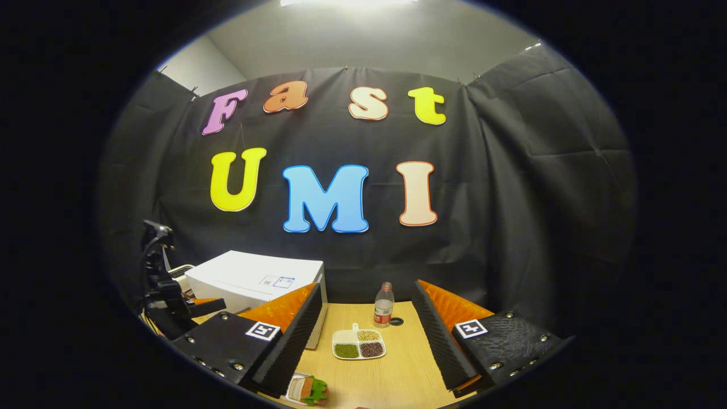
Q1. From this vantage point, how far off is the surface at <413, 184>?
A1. 726 millimeters

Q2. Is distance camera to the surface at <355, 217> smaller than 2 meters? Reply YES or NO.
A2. YES

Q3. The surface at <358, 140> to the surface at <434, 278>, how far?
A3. 745 millimeters

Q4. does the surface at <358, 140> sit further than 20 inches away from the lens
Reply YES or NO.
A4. YES

